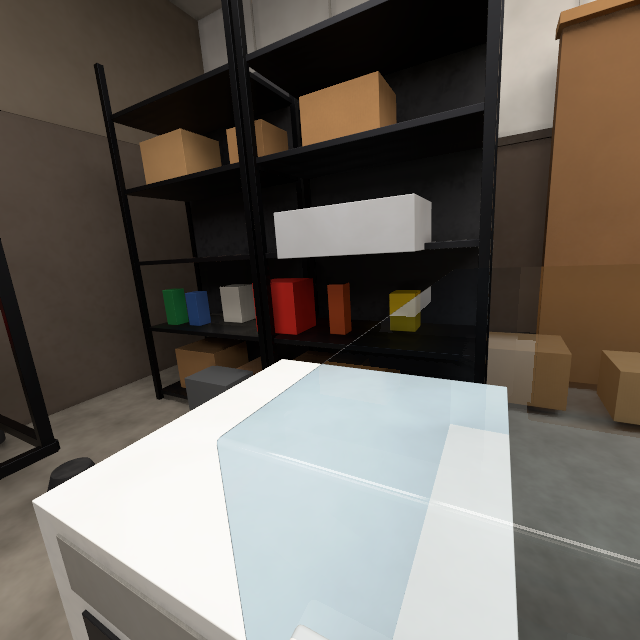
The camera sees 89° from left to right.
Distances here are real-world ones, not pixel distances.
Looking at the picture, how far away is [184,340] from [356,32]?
255.6 centimetres

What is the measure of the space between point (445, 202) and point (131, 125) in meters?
1.868

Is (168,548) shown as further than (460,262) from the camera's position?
No

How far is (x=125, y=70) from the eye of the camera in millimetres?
2402

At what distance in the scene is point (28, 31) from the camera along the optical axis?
1.909 meters

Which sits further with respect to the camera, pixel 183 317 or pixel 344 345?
pixel 183 317

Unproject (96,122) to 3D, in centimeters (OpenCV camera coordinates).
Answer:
(-154.3, -136.3, 224.7)

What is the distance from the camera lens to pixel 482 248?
1.099 meters

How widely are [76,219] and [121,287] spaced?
0.526 meters

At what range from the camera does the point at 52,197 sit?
205.1cm

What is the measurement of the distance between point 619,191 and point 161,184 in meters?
2.403

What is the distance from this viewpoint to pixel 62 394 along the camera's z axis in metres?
2.146

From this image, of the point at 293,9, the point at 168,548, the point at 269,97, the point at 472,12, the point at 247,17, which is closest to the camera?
the point at 168,548

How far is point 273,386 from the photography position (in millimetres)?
868

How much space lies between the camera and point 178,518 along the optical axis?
17.71 inches

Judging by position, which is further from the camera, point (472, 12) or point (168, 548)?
point (472, 12)

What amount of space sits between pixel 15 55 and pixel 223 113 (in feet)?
4.052

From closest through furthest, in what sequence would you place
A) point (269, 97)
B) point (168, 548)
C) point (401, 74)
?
point (168, 548) < point (401, 74) < point (269, 97)

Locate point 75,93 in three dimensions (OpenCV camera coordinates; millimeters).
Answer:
(-1600, -1482, 2130)

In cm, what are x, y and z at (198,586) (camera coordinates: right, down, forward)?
(-13.3, 29.1, 35.5)

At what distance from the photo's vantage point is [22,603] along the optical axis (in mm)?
928

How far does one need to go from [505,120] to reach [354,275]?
1.406 meters

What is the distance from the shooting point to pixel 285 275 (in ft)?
6.859
